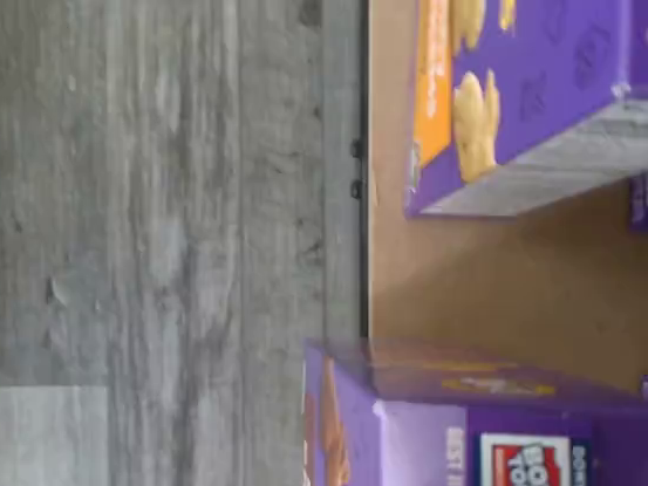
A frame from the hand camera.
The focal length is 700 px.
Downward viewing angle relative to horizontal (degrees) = 83 degrees
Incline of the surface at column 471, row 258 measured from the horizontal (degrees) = 2 degrees
